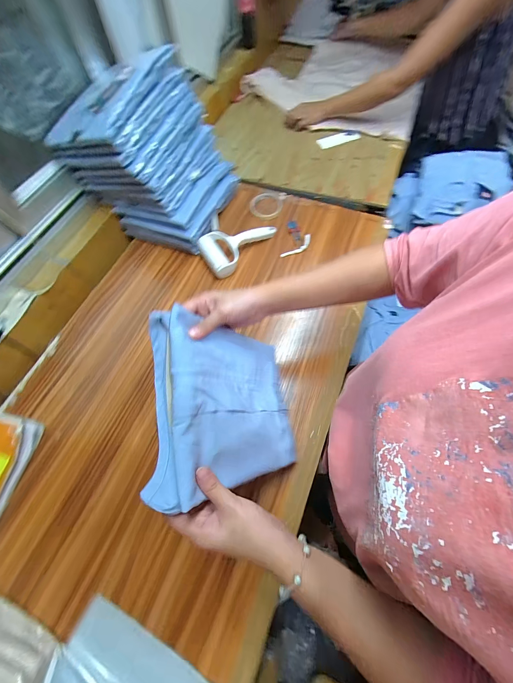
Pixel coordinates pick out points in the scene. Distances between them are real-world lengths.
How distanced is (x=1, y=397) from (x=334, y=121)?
1.18 m

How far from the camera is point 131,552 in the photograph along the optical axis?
0.42 meters

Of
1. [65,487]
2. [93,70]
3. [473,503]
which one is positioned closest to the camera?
[473,503]

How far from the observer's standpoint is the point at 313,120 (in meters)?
0.84

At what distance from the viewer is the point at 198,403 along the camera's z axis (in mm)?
292

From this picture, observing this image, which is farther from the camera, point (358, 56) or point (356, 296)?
point (358, 56)

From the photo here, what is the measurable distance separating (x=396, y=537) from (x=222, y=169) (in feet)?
2.60

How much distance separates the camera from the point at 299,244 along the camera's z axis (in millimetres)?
671

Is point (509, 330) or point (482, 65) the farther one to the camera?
point (482, 65)

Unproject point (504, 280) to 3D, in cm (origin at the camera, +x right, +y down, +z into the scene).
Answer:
(17.9, -4.4, 18.8)

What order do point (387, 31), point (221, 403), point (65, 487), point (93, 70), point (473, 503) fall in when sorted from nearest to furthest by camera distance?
point (473, 503)
point (221, 403)
point (65, 487)
point (93, 70)
point (387, 31)

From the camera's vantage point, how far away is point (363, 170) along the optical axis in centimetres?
75.9

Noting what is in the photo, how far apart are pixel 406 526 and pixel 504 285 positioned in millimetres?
187

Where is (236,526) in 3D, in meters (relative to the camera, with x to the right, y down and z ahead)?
(-0.020, 0.179, 0.252)

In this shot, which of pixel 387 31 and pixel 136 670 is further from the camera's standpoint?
pixel 387 31

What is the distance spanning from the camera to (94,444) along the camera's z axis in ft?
1.60

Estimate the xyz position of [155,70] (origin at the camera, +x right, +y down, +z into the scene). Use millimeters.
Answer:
(-193, -517, 496)

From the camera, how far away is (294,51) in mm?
1092

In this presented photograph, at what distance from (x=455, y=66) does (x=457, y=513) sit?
3.661 feet

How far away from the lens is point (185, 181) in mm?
603

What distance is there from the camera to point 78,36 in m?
0.53

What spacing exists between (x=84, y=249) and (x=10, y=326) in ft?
0.73

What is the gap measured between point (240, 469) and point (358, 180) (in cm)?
80.9
